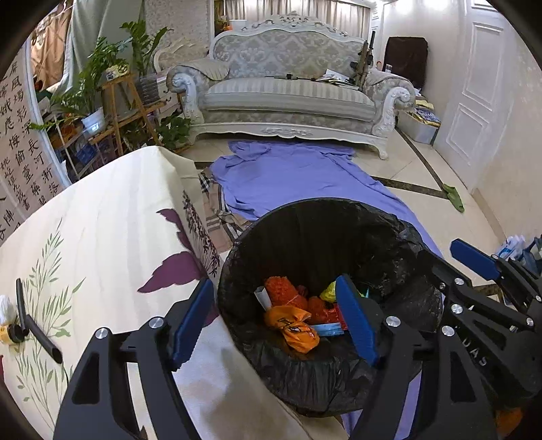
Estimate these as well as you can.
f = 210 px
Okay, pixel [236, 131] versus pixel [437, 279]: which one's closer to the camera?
pixel [437, 279]
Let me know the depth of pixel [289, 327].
0.251 m
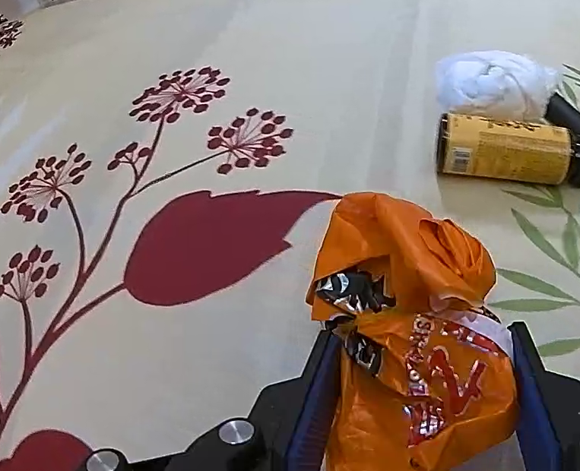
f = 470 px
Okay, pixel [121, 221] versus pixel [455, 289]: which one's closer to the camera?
pixel [455, 289]
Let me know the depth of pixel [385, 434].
0.091 m
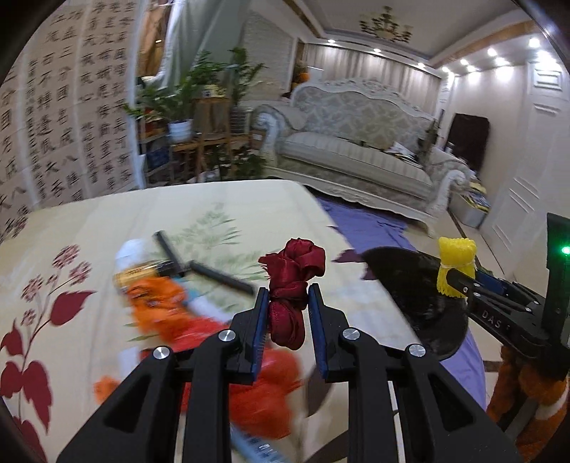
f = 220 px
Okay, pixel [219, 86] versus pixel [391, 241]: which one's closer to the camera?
pixel [219, 86]
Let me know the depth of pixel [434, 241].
1.561 m
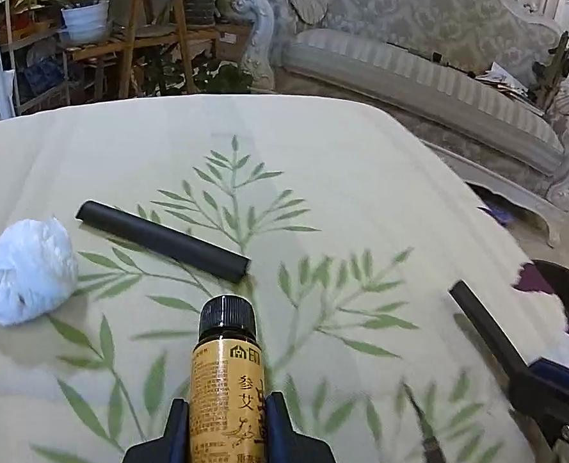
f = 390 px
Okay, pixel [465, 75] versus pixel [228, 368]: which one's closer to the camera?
pixel [228, 368]
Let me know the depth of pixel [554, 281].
0.374 m
